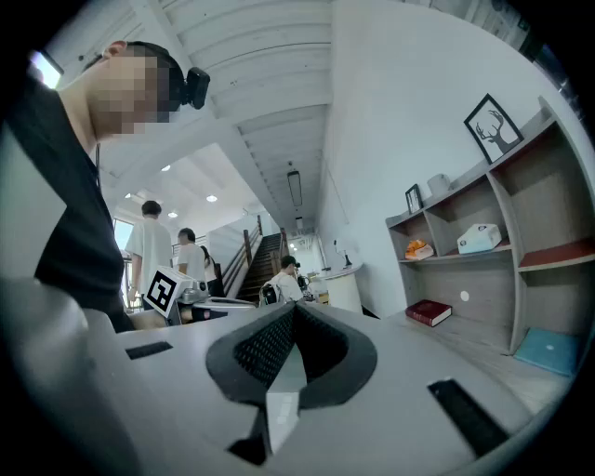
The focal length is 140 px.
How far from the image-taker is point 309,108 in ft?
4.45

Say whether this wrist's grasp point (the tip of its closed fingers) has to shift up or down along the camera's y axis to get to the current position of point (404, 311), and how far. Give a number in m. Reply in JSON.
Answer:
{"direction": "down", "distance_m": 0.422}

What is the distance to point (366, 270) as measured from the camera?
1.52m

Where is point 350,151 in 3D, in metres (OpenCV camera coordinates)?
(0.518, -0.850, 1.234)

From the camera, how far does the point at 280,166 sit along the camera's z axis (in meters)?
2.33

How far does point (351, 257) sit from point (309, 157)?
175.7cm

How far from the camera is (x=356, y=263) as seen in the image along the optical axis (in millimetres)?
1683

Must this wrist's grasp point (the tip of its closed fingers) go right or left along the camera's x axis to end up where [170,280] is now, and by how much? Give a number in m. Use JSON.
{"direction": "left", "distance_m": 0.194}

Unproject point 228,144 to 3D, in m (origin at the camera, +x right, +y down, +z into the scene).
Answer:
(-0.862, -1.130, 1.450)

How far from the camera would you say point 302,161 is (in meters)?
2.28

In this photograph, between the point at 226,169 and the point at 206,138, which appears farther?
the point at 226,169

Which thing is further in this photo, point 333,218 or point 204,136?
point 333,218

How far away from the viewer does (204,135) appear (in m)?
1.21

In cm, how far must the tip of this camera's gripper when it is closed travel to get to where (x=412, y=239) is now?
93.9

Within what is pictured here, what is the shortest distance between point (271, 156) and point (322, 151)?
2.767ft

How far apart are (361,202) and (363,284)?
1068mm

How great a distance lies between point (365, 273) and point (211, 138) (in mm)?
2420

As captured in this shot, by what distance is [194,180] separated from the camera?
2.38 metres

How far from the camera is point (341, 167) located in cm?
156.1

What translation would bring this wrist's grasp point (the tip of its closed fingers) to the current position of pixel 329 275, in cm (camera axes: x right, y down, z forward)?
(29.0, 30.4, 111.5)

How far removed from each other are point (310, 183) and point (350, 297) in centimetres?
247.4

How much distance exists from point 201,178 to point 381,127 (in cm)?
303.8

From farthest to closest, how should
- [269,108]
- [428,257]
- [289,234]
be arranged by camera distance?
[289,234] > [269,108] > [428,257]

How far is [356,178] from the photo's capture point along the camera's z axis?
1280 mm

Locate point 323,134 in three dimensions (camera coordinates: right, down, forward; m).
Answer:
(0.364, -1.489, 1.778)

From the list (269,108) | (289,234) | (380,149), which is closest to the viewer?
(380,149)

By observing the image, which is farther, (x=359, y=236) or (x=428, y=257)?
(x=359, y=236)
